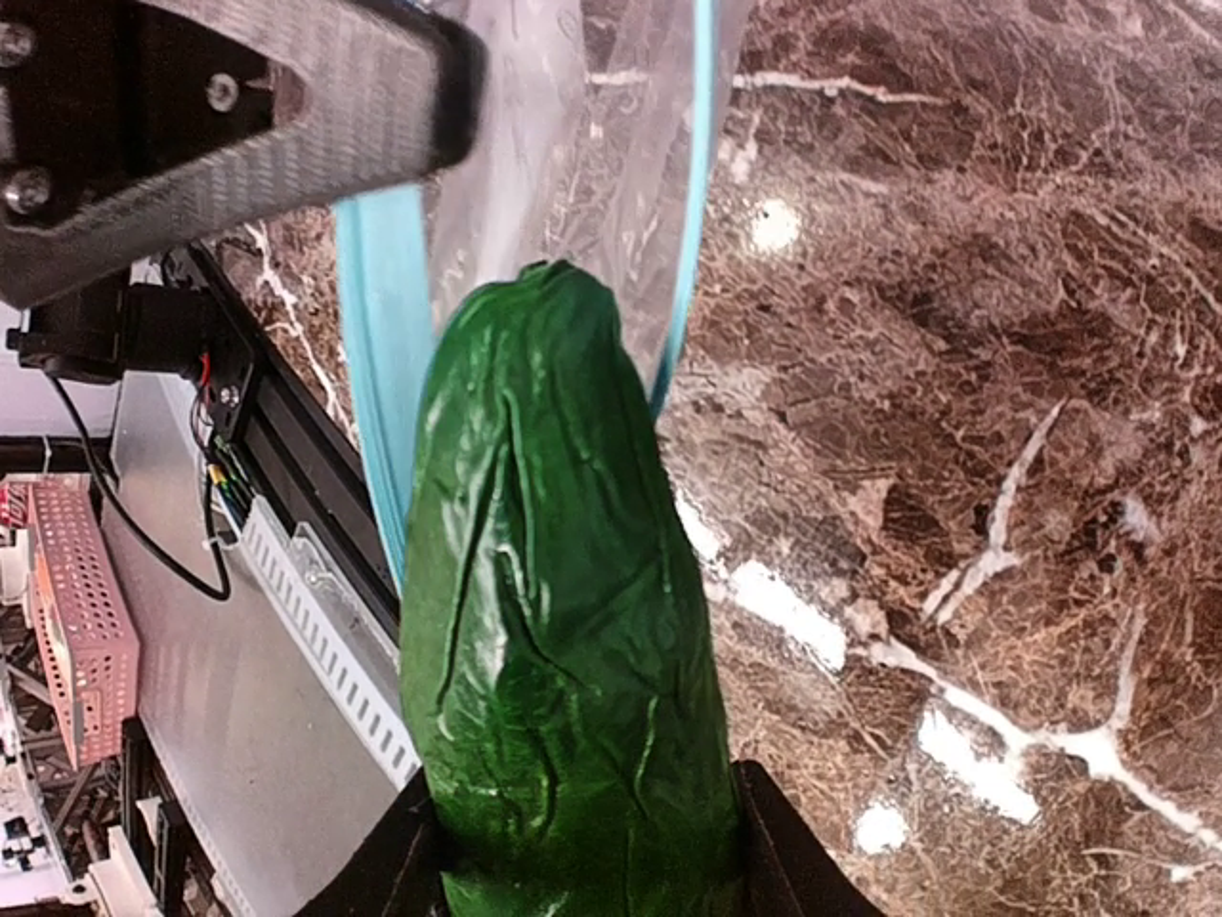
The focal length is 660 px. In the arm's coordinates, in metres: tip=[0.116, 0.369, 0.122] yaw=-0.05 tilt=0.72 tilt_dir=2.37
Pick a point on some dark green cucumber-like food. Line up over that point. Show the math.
Dark green cucumber-like food: pixel (566, 715)
Where the gripper would land: (596, 792)
Error right in the image ~ 0.014 m (measured in the arm's xy plane; from this camera angle, the point appears left of the landing spot)
Error up in the image ~ 0.025 m
Image right, in the arm's axes = (cos(yaw), sin(yaw)) = (cos(-0.05), sin(-0.05)) = (0.999, -0.050)
Image up, in the arm's axes = (-sin(yaw), cos(yaw)) = (0.050, 0.999)
Move = error right * image right + error up * image up = 0.014 * (0.999, -0.050) + 0.025 * (0.050, 0.999) = (0.015, 0.024) m
Target = tip + move = (0.116, 0.369) + (0.015, 0.024) = (0.131, 0.393) m
Length of the move = sqrt(0.015**2 + 0.024**2) = 0.028 m
Already lined up (within 0.02 m)? 0.028 >= 0.02, so no
